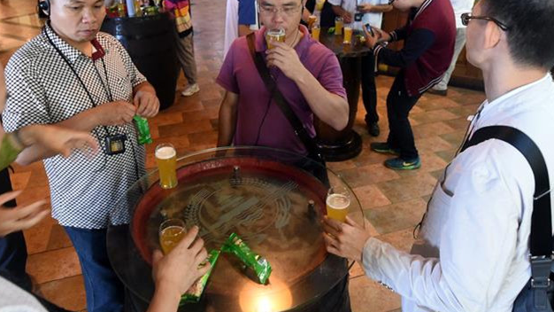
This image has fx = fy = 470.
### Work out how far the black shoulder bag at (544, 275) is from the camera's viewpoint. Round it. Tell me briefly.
About 103 centimetres.

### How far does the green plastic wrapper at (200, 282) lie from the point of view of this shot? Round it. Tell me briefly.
Its depth is about 108 centimetres.

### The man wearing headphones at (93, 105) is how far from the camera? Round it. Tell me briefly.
Depth: 140 centimetres.

